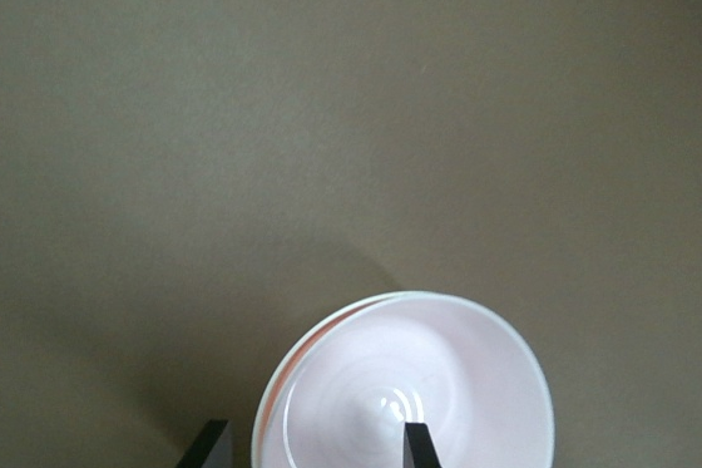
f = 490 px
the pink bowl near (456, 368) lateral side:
Right.
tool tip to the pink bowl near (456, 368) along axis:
4.8cm.
